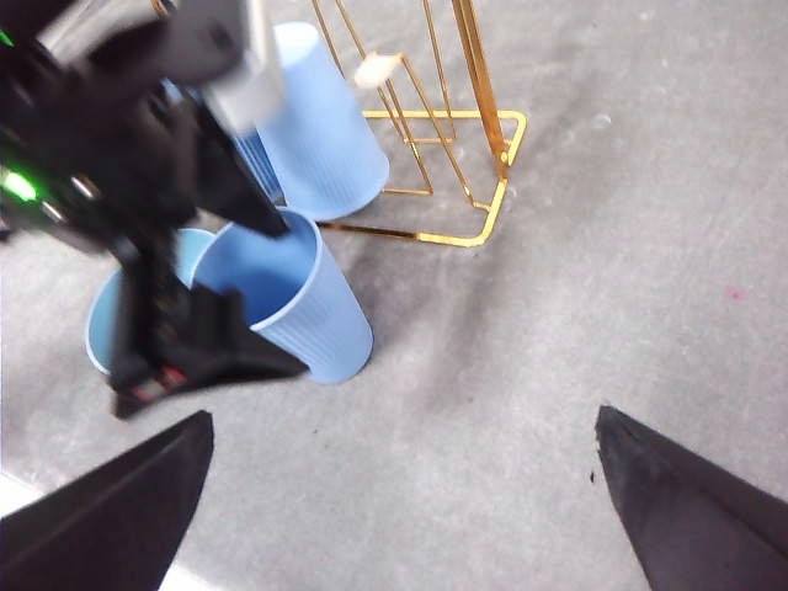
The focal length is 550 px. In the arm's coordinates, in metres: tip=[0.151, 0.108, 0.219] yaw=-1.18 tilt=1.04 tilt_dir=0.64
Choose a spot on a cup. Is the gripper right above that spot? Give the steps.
Cup: pixel (296, 307)
Where the gripper would land: (560, 573)
Gap right in the image: about -0.097 m
Gap up in the image: about 0.111 m
Image right, in the arm's axes = (cos(yaw), sin(yaw)) = (cos(-1.18), sin(-1.18)) = (0.381, -0.925)
Image up, in the arm's axes = (-sin(yaw), cos(yaw)) = (0.925, 0.381)
Move = gap right * image right + gap up * image up = -0.097 * (0.381, -0.925) + 0.111 * (0.925, 0.381) = (0.066, 0.132) m
Goal = tip + move = (0.151, 0.108) + (0.066, 0.132) = (0.217, 0.240) m
Distance to move = sqrt(0.066^2 + 0.132^2) = 0.148 m
Lined up (within 0.02 m)? 0.148 >= 0.02, so no
